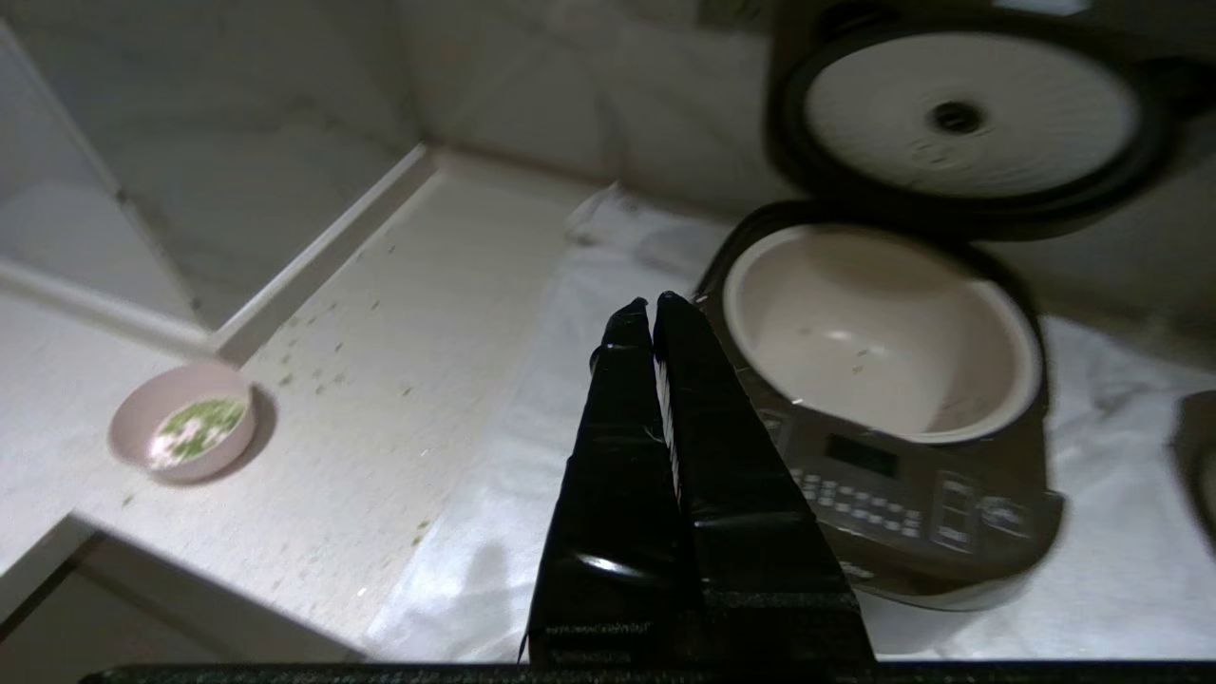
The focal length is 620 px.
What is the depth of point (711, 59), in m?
0.66
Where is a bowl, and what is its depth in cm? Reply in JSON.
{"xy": [884, 335], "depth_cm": 62.6}
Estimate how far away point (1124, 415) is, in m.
0.62
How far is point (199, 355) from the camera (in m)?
0.65
